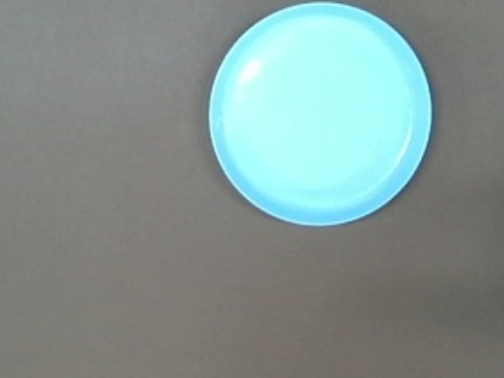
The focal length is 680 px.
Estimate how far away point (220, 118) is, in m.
0.584
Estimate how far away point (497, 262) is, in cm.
59.8
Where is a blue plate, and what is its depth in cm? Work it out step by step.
Position in the image: (320, 102)
Endpoints: (209, 114), (431, 114)
Size in the image = 431 - 209 = 222 px
Real size ≈ 18.6 cm
Distance from the camera = focal length × real size / size in the image = 680 × 18.6 / 222 = 57.0 cm
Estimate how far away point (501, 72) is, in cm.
57.3
